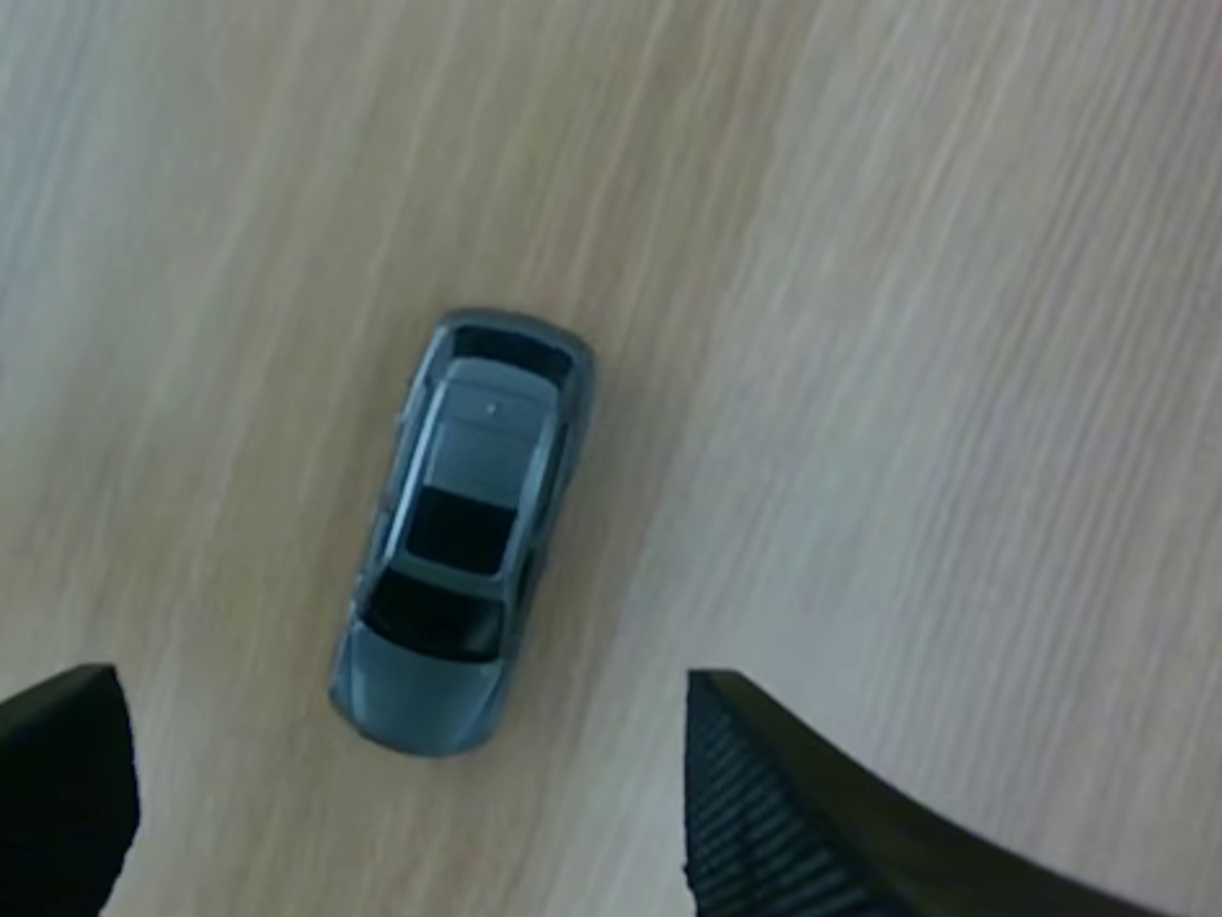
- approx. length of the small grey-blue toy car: 6.7 cm.
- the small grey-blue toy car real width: 2.4 cm.
